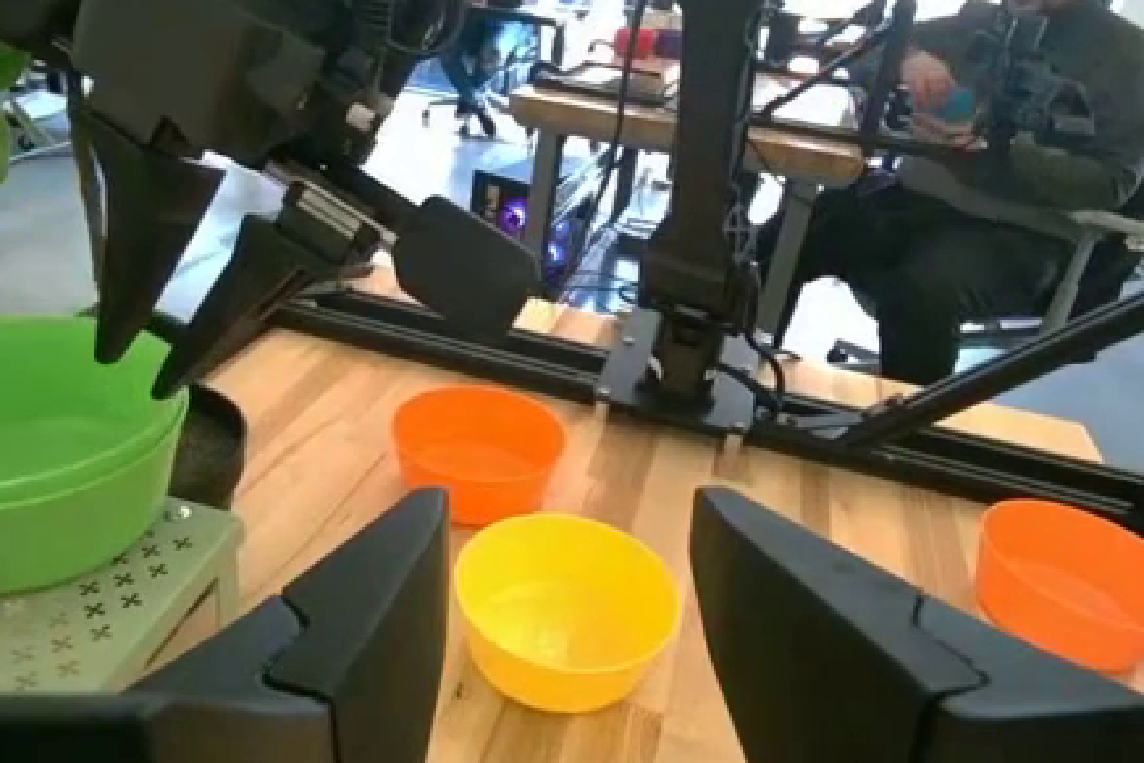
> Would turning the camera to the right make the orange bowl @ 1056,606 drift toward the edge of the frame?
No
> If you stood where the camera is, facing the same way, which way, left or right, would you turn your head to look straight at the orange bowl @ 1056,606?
Right
